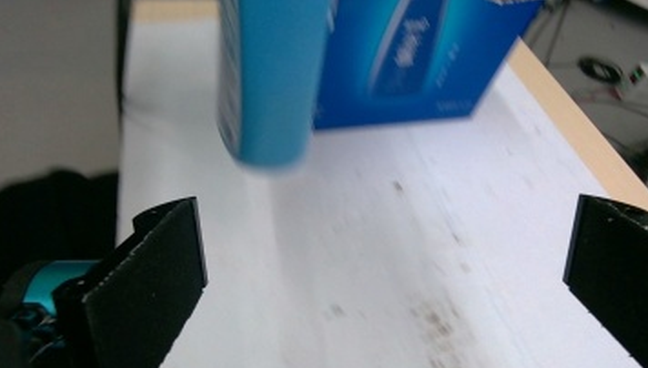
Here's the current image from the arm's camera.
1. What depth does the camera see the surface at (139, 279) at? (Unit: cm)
7.3 cm
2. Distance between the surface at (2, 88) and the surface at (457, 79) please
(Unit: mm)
1411 mm
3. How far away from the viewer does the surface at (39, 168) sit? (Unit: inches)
43.5 in
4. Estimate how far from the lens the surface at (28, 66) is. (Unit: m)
1.314 m
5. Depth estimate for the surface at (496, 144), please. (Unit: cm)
45.7 cm
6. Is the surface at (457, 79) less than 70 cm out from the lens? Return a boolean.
True
